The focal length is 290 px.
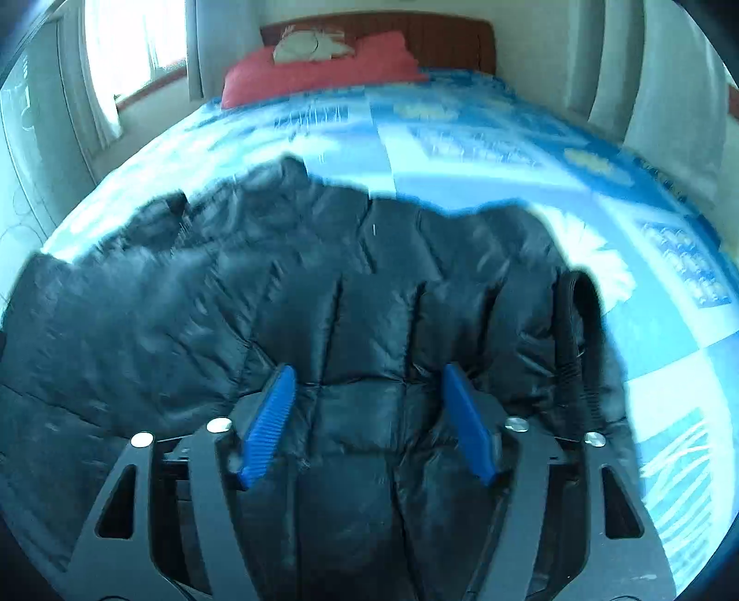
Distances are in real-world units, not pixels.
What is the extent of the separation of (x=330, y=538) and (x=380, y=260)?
0.13 meters

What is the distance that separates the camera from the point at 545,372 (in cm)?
9.6

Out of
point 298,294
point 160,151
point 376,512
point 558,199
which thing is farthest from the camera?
point 160,151

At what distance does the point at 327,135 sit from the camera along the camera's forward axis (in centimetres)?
37.1

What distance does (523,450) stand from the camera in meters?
0.06

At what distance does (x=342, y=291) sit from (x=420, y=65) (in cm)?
142.7

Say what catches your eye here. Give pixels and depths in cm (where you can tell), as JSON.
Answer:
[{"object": "red pillow", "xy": [319, 74], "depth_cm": 78.7}, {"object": "blue patterned bedspread", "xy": [462, 148], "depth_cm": 31.2}, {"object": "pale cushion", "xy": [309, 46]}, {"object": "large black quilted puffer jacket", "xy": [347, 296], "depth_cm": 13.6}, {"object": "wooden headboard", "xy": [439, 36]}]

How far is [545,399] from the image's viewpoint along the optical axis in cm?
9.3

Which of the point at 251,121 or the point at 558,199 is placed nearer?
the point at 558,199

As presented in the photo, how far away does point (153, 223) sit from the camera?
0.20 meters

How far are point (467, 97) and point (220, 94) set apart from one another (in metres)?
1.23

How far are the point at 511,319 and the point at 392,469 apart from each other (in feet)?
0.25

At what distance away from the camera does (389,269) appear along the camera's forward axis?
0.481 ft

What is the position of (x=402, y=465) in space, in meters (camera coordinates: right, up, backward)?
(0.012, -0.063, -0.094)

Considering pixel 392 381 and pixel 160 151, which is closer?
pixel 392 381

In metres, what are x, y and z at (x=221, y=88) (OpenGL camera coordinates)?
(-0.767, 1.082, -1.006)

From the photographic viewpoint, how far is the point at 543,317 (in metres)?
0.10

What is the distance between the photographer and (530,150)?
32.6 centimetres
